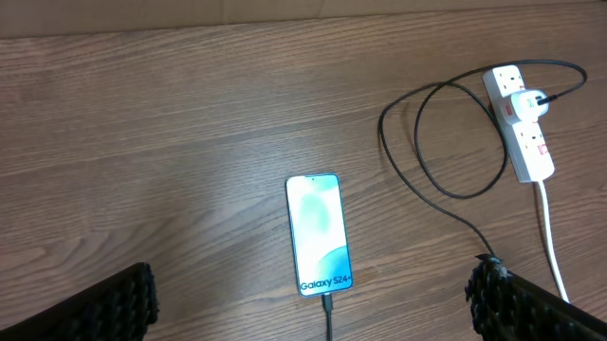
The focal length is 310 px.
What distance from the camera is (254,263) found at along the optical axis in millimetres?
398

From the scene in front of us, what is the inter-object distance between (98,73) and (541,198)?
71.8 centimetres

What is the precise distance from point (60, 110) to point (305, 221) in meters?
0.333

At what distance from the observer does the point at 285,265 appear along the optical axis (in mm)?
408

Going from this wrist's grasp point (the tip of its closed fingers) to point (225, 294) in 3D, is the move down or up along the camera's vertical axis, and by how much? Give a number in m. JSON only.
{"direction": "down", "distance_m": 0.120}

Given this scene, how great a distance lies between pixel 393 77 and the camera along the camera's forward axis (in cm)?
50.0

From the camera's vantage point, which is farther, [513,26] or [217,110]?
[513,26]

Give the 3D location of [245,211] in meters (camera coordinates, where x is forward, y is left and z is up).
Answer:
(0.406, 0.078, -0.053)

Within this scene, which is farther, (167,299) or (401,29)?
(401,29)

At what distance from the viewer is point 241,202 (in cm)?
40.7

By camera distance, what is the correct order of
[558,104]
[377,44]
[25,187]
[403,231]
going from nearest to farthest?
[25,187]
[403,231]
[377,44]
[558,104]

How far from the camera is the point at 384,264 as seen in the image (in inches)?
17.46

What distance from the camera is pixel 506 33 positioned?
58.4 centimetres

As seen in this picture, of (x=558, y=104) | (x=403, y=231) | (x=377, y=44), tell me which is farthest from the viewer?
(x=558, y=104)

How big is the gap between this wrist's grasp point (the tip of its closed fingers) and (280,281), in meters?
0.329

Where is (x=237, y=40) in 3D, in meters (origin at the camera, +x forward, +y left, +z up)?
(0.444, 0.096, 0.189)

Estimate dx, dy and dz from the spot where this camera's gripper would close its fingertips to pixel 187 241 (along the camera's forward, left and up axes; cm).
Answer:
(28.7, 14.4, -5.3)

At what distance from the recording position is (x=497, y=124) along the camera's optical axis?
536mm

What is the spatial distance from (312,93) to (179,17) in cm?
20.6

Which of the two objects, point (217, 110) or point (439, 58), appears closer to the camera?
point (217, 110)

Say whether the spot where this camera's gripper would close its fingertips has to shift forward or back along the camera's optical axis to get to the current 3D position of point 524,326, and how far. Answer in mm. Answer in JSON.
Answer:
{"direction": "back", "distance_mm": 22}

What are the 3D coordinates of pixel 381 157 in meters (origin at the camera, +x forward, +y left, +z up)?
(0.471, -0.118, 0.021)

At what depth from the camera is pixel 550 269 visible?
51.9 centimetres

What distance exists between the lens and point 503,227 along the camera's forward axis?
0.507 meters

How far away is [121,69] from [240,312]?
13.62 inches

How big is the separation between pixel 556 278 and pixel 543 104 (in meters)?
0.292

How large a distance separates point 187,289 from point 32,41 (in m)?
0.359
